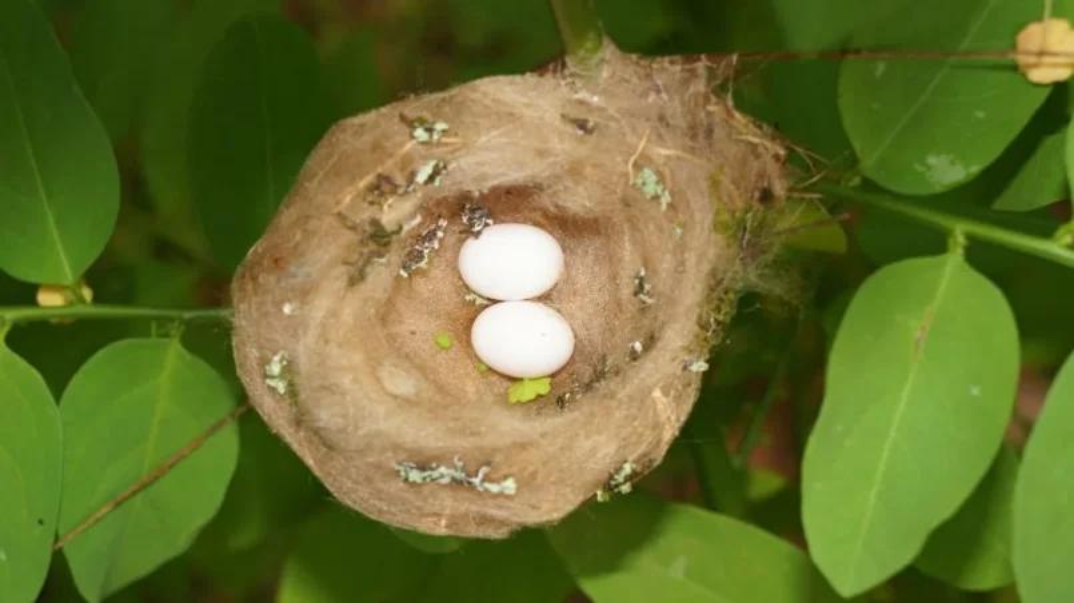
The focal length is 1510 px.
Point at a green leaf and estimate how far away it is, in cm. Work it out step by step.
Pixel: (906, 416)
Endpoints: (842, 592), (962, 259)
Size in the image = sqrt((962 - 842)**2 + (592 - 259)**2) = 354 px
Physical size ~ 3.9 cm
Distance from the camera = focal length * physical size / size in the image = 1510 * 3.9 / 354 = 16.6 cm
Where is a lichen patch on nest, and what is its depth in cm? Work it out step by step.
Pixel: (455, 476)
Endpoints: (395, 468), (516, 486)
Size in the image = sqrt((516 - 395)**2 + (486 - 468)**2) = 122 px
Physical size ~ 1.5 cm
Distance from the camera = focal length * physical size / size in the image = 1510 * 1.5 / 122 = 18.6 cm
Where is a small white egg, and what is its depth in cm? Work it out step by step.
Pixel: (511, 262)
Endpoints: (459, 264), (562, 260)
Size in the image = sqrt((562 - 459)**2 + (264 - 260)**2) = 103 px
Physical size ~ 1.3 cm
Distance from the camera = focal length * physical size / size in the image = 1510 * 1.3 / 103 = 19.1 cm
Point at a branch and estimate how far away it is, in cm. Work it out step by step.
Pixel: (151, 476)
Endpoints: (52, 548), (248, 404)
Size in the image = sqrt((248 - 52)**2 + (548 - 404)**2) = 243 px
Physical size ~ 3.0 cm
Distance from the camera = focal length * physical size / size in the image = 1510 * 3.0 / 243 = 18.6 cm
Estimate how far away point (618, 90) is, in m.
0.178
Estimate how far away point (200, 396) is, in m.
0.188
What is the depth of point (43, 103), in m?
0.174
